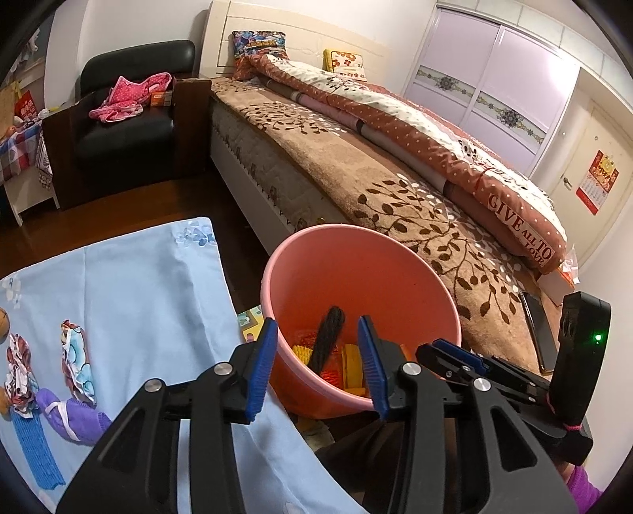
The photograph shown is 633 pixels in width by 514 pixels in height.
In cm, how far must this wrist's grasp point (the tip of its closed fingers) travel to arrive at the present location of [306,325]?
27.0

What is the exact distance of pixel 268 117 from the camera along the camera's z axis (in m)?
0.647

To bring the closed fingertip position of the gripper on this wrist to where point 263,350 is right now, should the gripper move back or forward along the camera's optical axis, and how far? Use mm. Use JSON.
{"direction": "back", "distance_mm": 38}

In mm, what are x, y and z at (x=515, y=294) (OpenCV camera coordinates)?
(355, 61, 327)

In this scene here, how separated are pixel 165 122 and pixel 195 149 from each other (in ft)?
0.746

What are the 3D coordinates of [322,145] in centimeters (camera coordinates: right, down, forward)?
(1.2, -27.8, 54.2)

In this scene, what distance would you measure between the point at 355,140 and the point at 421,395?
0.665m

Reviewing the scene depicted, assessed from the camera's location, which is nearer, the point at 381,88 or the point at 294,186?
the point at 294,186

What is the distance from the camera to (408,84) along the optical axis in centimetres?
219.1

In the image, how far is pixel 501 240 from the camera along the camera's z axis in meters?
0.420

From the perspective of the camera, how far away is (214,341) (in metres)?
0.188

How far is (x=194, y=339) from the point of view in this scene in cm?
18.9

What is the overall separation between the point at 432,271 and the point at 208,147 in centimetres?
122.0

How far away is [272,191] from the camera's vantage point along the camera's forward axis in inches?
25.80

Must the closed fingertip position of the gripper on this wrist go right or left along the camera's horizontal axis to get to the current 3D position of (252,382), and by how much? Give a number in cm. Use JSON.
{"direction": "left", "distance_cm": 2.2}

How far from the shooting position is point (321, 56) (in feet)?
4.751

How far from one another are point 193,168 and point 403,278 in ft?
3.987

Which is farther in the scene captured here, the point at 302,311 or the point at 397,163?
the point at 397,163

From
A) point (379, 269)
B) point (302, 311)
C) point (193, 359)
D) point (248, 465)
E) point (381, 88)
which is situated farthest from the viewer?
point (381, 88)

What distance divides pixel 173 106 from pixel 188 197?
48.2 cm

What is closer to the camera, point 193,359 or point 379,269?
point 193,359

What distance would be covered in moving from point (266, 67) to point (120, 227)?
1055 mm

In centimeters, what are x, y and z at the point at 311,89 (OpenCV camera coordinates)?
(-2.2, -66.2, 77.1)

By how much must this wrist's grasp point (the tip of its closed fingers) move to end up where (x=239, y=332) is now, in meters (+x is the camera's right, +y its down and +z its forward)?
(-0.073, 0.032, 0.081)

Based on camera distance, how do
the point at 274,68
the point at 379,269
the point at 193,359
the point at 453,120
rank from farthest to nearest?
the point at 453,120 > the point at 274,68 > the point at 379,269 > the point at 193,359

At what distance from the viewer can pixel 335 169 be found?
47.2 centimetres

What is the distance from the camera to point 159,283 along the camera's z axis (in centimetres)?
21.2
